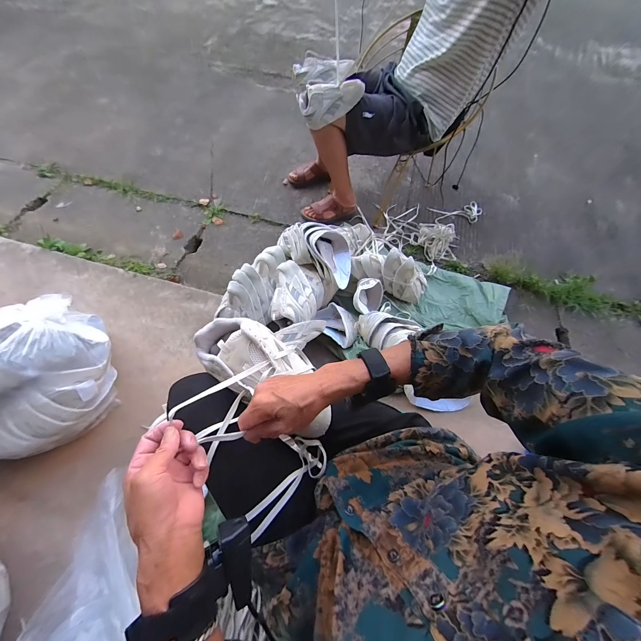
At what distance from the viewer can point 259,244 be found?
3.553 ft

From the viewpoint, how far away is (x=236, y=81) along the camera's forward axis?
4.982 ft

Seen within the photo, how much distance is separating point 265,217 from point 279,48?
1250 millimetres

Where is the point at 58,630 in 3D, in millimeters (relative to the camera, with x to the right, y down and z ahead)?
(-475, 563, 491)

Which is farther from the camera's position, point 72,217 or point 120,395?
point 72,217

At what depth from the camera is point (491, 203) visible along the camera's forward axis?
0.937 metres

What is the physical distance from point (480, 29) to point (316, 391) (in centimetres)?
98.4

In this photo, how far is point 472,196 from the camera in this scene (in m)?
0.979

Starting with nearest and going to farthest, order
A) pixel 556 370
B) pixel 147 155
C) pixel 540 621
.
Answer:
pixel 540 621
pixel 556 370
pixel 147 155

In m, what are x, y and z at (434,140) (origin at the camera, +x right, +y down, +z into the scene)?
(0.357, -0.562, 0.845)

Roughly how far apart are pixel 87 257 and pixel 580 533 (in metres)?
1.361

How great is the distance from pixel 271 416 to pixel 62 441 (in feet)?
2.393

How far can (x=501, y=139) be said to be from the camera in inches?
42.64

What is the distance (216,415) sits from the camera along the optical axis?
0.389 meters

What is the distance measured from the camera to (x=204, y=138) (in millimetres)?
1384

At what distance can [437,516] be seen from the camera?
0.248m

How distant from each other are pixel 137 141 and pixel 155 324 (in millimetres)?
1080

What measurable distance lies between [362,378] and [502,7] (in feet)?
3.173

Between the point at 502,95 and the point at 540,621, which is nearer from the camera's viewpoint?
the point at 540,621

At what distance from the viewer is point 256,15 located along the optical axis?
5.947 ft

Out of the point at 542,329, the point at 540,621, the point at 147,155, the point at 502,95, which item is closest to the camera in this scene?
the point at 540,621

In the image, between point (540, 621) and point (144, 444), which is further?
point (144, 444)

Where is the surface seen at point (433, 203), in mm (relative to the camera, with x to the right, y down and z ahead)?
(434, -448, 1037)
